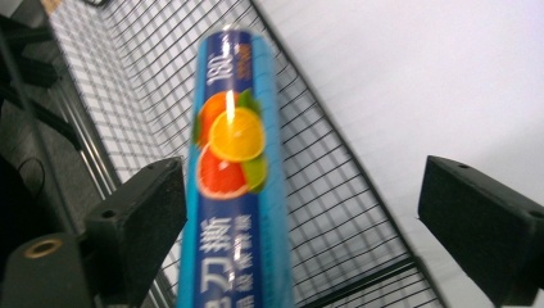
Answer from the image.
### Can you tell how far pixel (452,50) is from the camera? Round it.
19 centimetres

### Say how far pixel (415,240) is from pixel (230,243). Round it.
14 centimetres

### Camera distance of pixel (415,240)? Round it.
20 centimetres

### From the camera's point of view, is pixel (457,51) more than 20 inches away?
No

